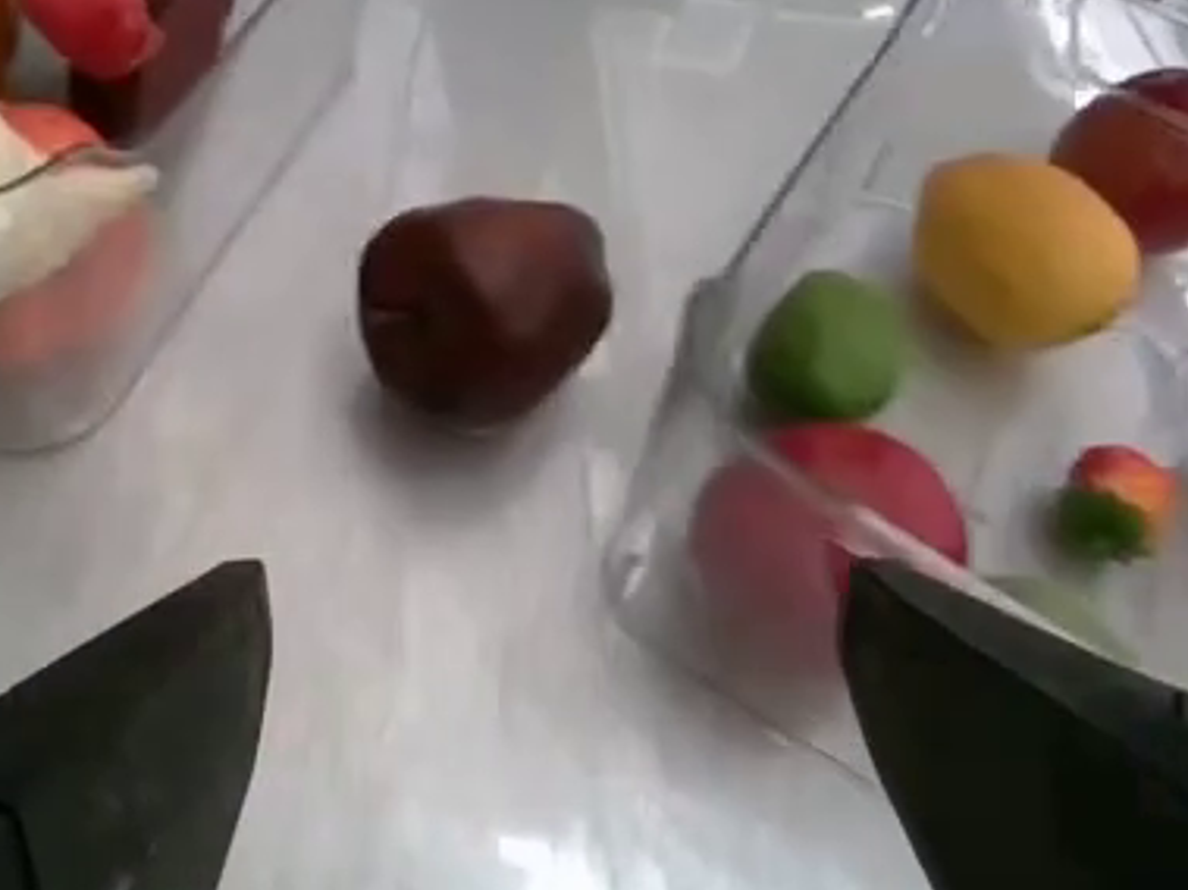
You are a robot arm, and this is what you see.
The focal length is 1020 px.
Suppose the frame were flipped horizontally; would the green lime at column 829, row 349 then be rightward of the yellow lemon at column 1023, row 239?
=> Yes
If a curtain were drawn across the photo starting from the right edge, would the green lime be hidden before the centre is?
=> Yes
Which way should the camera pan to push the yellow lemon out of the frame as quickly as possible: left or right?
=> Left
